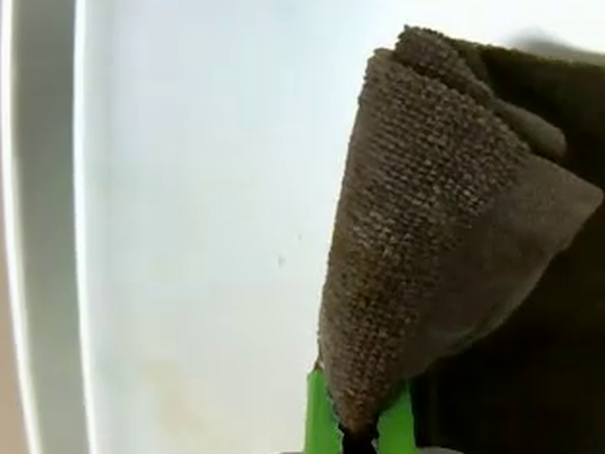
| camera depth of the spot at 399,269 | 4in. |
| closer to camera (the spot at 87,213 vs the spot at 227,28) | The spot at 227,28. |
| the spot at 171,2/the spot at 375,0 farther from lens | The spot at 171,2. |
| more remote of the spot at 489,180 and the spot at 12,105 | The spot at 12,105. |
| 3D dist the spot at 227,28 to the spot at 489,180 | 6in. |
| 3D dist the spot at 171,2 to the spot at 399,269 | 6in. |
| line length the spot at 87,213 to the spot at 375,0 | 6in. |
